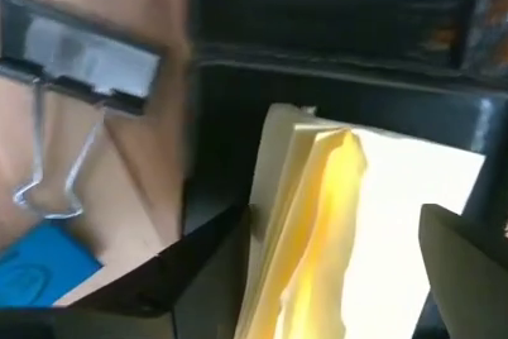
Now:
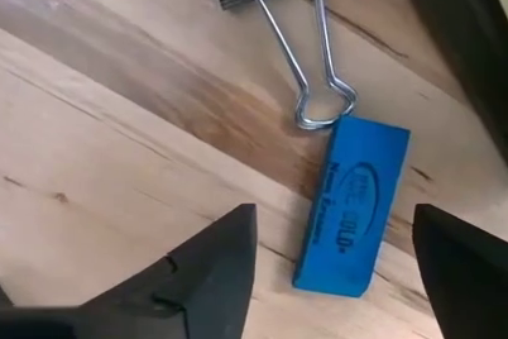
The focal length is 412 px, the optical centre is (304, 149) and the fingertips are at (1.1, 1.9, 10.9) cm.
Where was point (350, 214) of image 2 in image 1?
[2, 296]
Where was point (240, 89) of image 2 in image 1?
out of view
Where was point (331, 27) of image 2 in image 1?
[101, 145]
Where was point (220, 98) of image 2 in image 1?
out of view
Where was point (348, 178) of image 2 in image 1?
[19, 270]
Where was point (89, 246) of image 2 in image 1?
out of view
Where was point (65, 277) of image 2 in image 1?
out of view
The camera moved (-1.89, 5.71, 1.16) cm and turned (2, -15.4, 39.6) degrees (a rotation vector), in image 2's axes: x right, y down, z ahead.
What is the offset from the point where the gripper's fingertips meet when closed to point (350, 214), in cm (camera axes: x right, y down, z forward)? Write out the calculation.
Match in image 1: (2, 296)
Lens distortion: small
Corrected for the turn = (2, 296) rotated by (-2, 15.4, -39.6) degrees = (281, 406)
Shift in y = 406 - 214 = 192 px
Pixels from centre = 406 - 149 = 257 px
Depth = (focal length · move down - pixels from centre · move ahead) / shift = (412 · 5.71 - 257 · 1.16) / 192 = (2352.52 - 298.12) / 192 = 2054.4 / 192 = 10.7 cm
Right of the camera = (x - centre x) · depth / focal length = (350 - 304) · 10.7 / 412 = 1.2 cm
Down from the camera = (y - centre y) · depth / focal length = (214 - 149) · 10.7 / 412 = 1.7 cm
From the fingertips = (right, down, depth) - fingertips = (1.2, 1.7, 10.7) - (1.1, 1.9, 10.9) = (0.1, -0.2, -0.2) cm
If I closed now, would that point be between the fingertips? yes
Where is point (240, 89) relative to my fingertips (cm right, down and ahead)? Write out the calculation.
Match in image 1: out of view, so can't triangulate
Depth ≈ 10.3 cm
Right of the camera = (x - centre x) · depth / focal length = (240 - 304) · 10.3 / 412 = -1.6 cm
Down from the camera = (y - centre y) · depth / focal length = (89 - 149) · 10.3 / 412 = -1.5 cm
From the fingertips = (right, down, depth) - fingertips = (-1.6, -1.5, 10.3) - (1.1, 1.9, 10.9) = (-2.7, -3.4, -0.6) cm
If I closed now, would that point be between the fingertips? no
